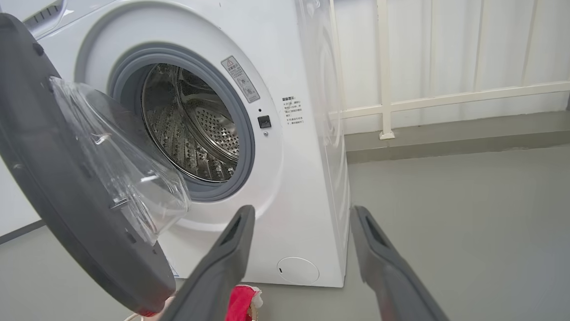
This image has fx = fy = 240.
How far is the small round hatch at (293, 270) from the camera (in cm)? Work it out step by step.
Actual span ~ 9.8 cm
Edge pixels: (278, 269), (319, 272)
Span in pixels = sqrt((319 - 278)**2 + (272 - 269)**2) = 41 px
Distance = focal length * actual span / span in pixels = 240 * 9.8 / 41 = 57.4 cm
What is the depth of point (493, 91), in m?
1.014
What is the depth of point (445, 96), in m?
1.052
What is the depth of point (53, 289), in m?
0.837
